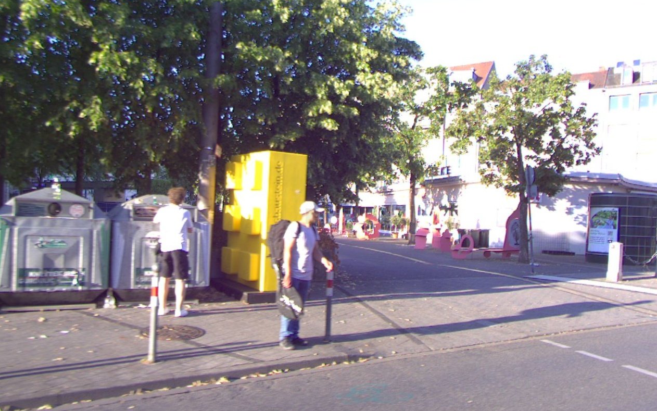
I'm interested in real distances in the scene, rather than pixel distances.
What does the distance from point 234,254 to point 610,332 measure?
19.6 feet

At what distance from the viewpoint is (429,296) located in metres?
9.84

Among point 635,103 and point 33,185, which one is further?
point 635,103

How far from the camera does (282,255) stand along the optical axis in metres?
5.83

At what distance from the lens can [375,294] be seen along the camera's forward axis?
31.5ft

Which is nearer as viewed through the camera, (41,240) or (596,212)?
(41,240)

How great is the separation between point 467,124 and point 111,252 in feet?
59.6

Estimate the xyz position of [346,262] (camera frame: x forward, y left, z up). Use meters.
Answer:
(14.86, -0.49, -1.57)

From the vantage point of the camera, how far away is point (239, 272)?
28.2 ft

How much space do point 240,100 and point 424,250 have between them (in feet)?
50.4

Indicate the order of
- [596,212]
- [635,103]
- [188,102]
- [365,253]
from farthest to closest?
[635,103], [596,212], [365,253], [188,102]

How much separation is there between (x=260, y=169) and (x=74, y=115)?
3462 millimetres

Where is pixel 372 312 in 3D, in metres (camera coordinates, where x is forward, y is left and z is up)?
(7.99, -0.66, -1.58)

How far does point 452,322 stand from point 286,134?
4278 millimetres

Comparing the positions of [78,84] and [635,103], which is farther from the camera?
[635,103]

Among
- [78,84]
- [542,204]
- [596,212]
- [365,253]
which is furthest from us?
[542,204]

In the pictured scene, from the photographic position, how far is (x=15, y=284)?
641 centimetres

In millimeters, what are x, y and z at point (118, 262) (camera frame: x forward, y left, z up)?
(7161, 3049, -785)

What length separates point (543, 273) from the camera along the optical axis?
15017 millimetres

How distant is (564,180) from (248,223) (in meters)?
23.0

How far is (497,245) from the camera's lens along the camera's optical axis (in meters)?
22.4

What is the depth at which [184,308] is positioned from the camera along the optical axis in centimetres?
726

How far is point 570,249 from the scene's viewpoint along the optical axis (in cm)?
2733
